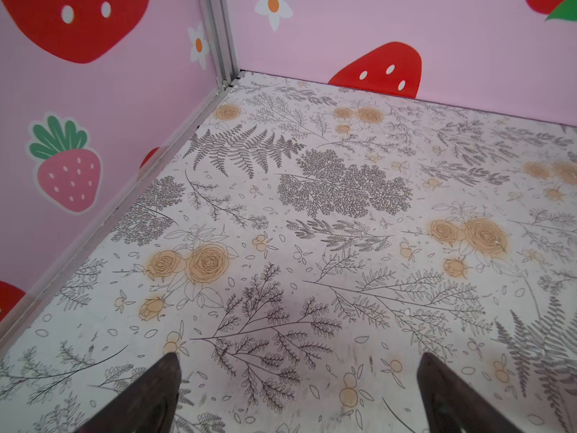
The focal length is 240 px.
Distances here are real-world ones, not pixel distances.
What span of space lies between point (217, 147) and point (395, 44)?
0.320 meters

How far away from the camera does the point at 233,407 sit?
0.545ft

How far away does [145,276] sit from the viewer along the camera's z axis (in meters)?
0.228

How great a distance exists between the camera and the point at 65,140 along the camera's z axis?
268mm

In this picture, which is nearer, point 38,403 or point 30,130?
point 38,403

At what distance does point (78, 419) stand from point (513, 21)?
23.94 inches

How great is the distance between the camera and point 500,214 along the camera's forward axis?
253mm

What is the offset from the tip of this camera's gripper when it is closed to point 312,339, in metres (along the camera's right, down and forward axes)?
(0.015, 0.037, 0.098)

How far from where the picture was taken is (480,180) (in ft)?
0.935

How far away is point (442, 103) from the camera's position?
0.419 meters

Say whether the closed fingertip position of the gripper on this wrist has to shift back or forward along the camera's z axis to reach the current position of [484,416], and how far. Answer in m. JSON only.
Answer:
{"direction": "back", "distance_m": 0.033}

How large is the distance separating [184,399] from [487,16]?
0.538 m

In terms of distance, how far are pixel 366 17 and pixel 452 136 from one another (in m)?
0.215

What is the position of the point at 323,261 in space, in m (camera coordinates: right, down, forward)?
(0.034, 0.041, 0.229)

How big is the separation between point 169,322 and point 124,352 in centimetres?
3.5

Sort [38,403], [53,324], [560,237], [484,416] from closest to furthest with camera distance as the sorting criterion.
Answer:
[484,416], [38,403], [53,324], [560,237]

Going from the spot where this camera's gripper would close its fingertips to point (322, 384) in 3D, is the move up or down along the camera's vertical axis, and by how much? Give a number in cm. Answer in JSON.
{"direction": "down", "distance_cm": 6.0}

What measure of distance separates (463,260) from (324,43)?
38.5 cm

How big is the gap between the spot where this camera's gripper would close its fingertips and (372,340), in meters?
0.121

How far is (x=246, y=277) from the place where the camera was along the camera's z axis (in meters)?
0.222

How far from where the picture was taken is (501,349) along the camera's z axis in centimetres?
17.8

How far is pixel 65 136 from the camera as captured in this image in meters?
0.268

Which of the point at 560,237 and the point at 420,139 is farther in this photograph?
the point at 420,139

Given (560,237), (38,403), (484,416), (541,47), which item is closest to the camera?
(484,416)

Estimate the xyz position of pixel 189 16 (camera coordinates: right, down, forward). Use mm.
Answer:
(-153, -291, 399)

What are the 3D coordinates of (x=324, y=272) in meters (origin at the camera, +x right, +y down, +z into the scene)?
(0.034, 0.050, 0.222)

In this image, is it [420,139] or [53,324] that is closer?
[53,324]
